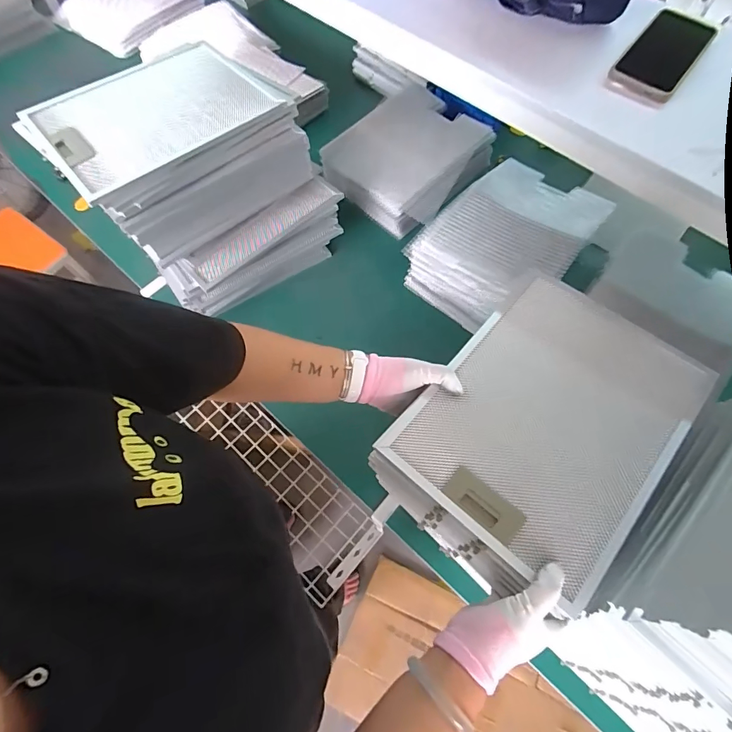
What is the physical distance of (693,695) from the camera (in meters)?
0.394

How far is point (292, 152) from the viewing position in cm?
74.5

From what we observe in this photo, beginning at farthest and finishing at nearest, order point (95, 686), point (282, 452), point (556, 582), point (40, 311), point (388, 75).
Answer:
point (388, 75), point (282, 452), point (556, 582), point (40, 311), point (95, 686)

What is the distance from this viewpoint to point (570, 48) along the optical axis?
51.5 cm

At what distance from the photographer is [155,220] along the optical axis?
2.161ft

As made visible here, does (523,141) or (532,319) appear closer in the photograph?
(532,319)

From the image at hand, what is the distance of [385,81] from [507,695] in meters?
1.791

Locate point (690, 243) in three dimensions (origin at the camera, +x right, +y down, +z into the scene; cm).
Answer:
(63.9, -24.2, 80.0)

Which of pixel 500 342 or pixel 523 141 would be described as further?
pixel 523 141

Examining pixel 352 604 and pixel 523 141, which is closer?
pixel 523 141

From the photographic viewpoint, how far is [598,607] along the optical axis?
17.03 inches

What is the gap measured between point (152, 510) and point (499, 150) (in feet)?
3.577

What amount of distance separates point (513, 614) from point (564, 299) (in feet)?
1.243

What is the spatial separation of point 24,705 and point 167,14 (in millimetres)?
1682

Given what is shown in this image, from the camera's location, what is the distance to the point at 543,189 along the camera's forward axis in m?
0.862

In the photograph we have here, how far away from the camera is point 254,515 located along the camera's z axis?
0.322m

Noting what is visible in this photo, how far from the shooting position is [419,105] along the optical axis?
1.005 m

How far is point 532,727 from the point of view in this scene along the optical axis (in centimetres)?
117.9

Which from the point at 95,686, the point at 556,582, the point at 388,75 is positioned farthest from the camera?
the point at 388,75

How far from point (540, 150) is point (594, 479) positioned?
0.886 meters

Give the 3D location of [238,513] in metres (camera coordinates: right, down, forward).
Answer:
(-0.094, 0.109, 0.307)

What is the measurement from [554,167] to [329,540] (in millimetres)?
1010

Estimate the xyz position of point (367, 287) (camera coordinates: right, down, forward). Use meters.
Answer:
(0.006, -0.197, 1.022)
